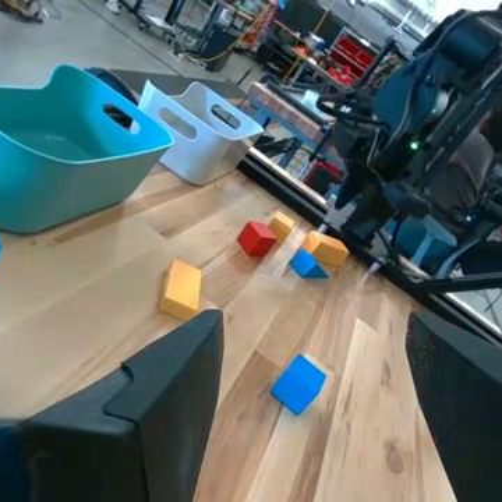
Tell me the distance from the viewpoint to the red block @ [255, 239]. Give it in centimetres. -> 53.2 cm
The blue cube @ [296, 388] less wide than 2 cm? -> no
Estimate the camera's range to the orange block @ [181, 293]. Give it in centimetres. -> 37.8 cm
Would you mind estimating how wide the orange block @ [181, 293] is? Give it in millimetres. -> 32 mm
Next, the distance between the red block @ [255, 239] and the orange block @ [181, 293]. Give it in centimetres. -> 17.0 cm
